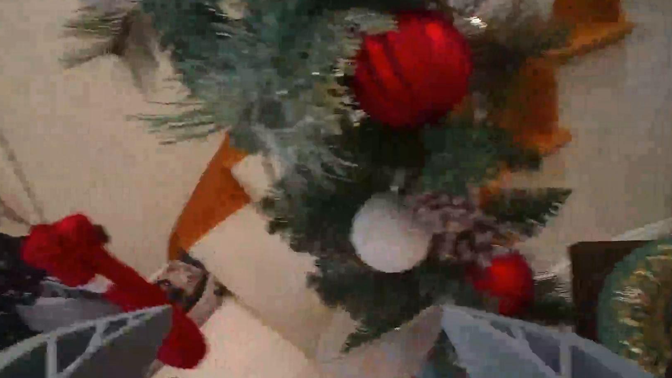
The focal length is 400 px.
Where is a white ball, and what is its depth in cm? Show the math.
Location: (389, 239)
Opposite edges: (359, 209), (415, 265)
Apparent span = sqrt((415 - 359)^2 + (265 - 209)^2) = 79 px
Physical span ≈ 6.7 cm
Depth = focal length * physical span / apparent span = 400 * 6.7 / 79 = 33.9 cm
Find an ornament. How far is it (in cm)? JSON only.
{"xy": [411, 69], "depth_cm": 22.9}
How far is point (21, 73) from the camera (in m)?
1.26
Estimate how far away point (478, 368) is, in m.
0.09
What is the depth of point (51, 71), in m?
1.33
